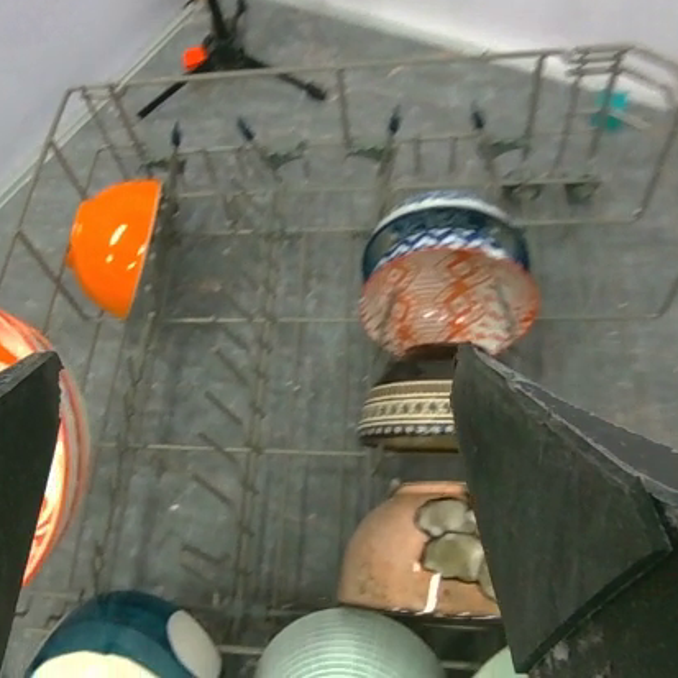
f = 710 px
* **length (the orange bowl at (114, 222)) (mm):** 98
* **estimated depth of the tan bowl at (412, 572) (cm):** 35
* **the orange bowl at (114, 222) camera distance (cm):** 54
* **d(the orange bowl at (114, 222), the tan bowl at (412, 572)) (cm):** 33
